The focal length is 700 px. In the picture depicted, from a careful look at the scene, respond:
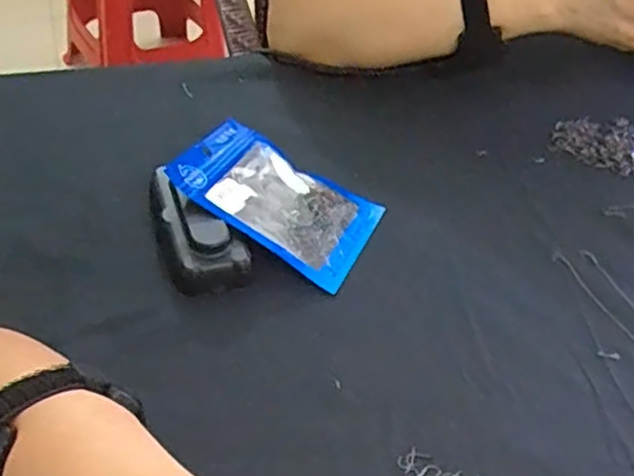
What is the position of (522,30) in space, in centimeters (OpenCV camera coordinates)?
(16.5, -16.6, 57.0)

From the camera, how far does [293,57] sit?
0.622m

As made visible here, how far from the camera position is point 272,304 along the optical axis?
0.419 meters

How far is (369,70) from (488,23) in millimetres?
108

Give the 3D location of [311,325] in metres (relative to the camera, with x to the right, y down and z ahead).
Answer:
(-0.003, 0.052, 0.410)

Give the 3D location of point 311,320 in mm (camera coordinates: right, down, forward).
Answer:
(-3, 49, 413)

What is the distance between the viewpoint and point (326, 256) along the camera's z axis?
1.478 ft

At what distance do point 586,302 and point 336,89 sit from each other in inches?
11.47

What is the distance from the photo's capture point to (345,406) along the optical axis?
37.6 centimetres

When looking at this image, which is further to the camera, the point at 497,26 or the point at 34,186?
the point at 34,186

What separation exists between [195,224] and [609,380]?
26.4 centimetres

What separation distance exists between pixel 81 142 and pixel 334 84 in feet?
0.767

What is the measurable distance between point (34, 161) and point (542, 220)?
0.441 meters

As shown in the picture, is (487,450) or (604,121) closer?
(487,450)

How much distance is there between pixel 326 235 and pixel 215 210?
7.5 cm

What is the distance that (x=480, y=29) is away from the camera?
58.3cm

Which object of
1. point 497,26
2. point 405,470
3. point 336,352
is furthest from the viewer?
point 497,26

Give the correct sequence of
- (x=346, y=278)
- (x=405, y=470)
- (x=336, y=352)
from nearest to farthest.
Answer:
1. (x=405, y=470)
2. (x=336, y=352)
3. (x=346, y=278)

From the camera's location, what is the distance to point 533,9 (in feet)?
1.812

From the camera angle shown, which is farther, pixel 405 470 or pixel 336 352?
pixel 336 352

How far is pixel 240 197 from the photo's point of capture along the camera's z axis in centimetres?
45.7

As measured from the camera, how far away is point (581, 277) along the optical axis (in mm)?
472

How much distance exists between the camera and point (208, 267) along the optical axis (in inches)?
16.42
